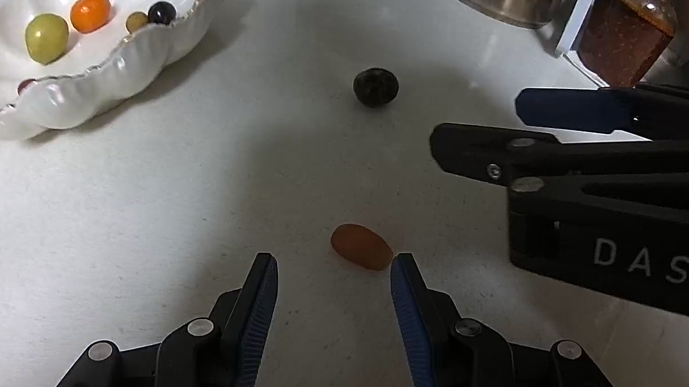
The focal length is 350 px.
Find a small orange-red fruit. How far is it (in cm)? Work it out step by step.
Location: (360, 246)
Edge pixels: (353, 263), (370, 229)
Apparent size = sqrt((370 - 353)**2 + (263 - 229)**2) = 38 px
True size ~ 1.8 cm
Distance from the camera = focal length * true size / apparent size = 350 * 1.8 / 38 = 16.6 cm
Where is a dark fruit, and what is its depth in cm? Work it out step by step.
Location: (376, 86)
Edge pixels: (356, 97), (396, 77)
Apparent size = sqrt((396 - 356)**2 + (97 - 77)**2) = 45 px
True size ~ 3.0 cm
Distance from the camera = focal length * true size / apparent size = 350 * 3.0 / 45 = 23.3 cm
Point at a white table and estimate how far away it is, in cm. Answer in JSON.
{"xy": [54, 242], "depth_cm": 14.9}
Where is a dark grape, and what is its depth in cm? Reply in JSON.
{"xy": [161, 13], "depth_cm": 24.9}
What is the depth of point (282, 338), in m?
0.137
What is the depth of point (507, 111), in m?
0.241
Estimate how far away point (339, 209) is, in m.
0.179
